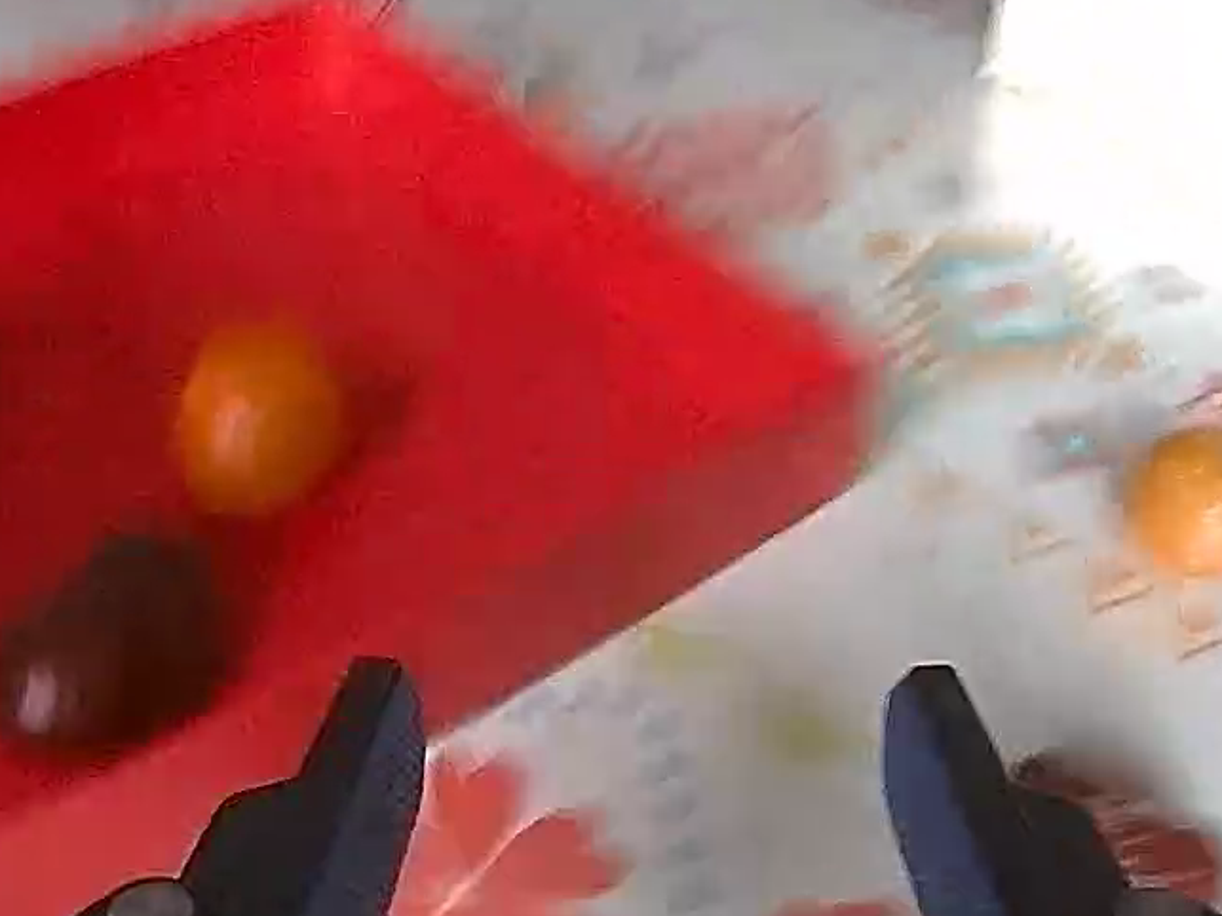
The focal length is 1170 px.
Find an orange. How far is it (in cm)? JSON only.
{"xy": [261, 434], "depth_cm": 21.0}
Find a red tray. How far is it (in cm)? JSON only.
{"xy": [588, 417], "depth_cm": 24.8}
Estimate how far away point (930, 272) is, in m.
0.304
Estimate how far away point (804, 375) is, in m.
0.233
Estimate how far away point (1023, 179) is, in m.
0.346
